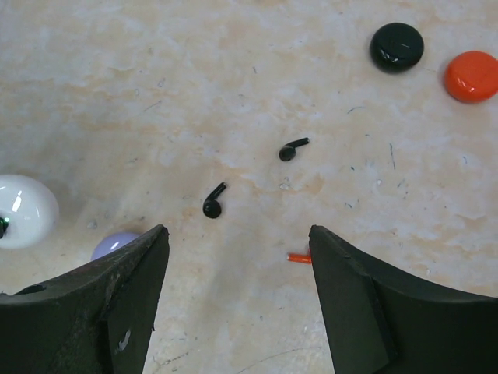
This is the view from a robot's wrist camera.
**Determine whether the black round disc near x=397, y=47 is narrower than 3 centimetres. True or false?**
False.

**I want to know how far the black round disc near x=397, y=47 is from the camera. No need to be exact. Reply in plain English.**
From the lens, the black round disc near x=397, y=47 is about 28 centimetres away.

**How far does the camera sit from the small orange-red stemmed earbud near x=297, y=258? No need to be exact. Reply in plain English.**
The small orange-red stemmed earbud near x=297, y=258 appears at a camera distance of 25 centimetres.

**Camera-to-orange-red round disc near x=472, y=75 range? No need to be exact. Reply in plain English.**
By my estimate, the orange-red round disc near x=472, y=75 is 27 centimetres from the camera.

